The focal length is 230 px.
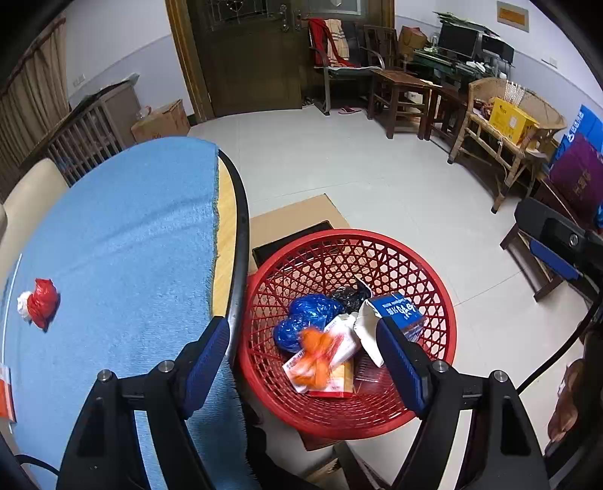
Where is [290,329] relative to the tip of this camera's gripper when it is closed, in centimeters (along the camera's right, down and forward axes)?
(-1.3, 5.1, 14.4)

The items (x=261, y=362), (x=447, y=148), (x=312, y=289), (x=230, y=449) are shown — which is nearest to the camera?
(x=230, y=449)

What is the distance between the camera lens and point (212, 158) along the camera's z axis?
13.56 inches

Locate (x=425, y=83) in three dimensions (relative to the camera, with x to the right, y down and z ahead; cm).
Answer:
(92.4, -129.9, 115.3)

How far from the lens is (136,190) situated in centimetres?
32.7

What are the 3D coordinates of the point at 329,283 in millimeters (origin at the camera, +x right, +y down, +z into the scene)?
(44, 36, 349)

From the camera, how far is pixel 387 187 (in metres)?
1.181

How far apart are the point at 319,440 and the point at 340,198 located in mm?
1086

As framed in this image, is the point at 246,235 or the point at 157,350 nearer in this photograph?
the point at 157,350

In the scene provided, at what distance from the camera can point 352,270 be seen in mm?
331

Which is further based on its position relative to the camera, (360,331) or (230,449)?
(360,331)

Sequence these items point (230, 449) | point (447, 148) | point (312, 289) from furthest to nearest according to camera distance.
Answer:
1. point (447, 148)
2. point (312, 289)
3. point (230, 449)

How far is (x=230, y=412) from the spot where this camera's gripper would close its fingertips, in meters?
0.103

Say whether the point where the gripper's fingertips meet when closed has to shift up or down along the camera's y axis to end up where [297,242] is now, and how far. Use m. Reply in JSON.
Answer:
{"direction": "up", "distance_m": 0.055}

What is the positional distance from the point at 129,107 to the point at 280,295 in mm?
2452

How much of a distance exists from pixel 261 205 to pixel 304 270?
36.98 inches

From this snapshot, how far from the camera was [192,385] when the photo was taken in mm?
65

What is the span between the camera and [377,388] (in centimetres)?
26.1

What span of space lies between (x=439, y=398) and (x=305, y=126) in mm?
1993

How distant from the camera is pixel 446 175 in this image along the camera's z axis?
4.048ft

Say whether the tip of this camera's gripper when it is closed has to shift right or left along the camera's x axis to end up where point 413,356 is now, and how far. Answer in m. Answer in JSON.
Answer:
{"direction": "right", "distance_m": 0.045}

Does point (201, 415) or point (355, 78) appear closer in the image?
point (201, 415)

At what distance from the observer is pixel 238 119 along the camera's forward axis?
195.3cm

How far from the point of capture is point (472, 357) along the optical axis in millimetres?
649

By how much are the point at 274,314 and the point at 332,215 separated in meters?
0.270

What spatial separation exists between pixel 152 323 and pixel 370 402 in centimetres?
25.9

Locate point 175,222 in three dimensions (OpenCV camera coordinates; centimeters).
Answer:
(-15.7, -4.6, 26.0)
